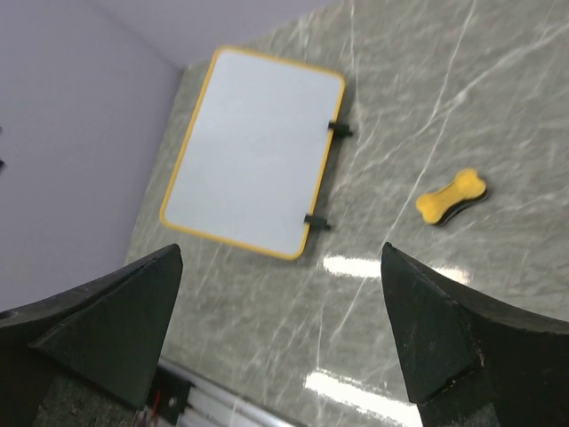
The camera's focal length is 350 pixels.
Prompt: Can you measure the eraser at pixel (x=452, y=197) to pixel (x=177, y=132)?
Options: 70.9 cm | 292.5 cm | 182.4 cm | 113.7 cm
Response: 70.9 cm

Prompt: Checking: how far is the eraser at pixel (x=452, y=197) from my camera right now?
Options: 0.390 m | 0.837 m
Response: 0.390 m

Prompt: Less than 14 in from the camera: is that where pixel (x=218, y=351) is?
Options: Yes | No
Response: No

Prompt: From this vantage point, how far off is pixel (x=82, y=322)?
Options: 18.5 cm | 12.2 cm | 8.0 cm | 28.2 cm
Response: 8.0 cm

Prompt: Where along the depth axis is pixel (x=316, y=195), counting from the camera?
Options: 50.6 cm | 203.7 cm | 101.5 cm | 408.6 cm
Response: 50.6 cm

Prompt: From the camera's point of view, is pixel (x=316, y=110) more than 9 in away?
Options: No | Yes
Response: Yes

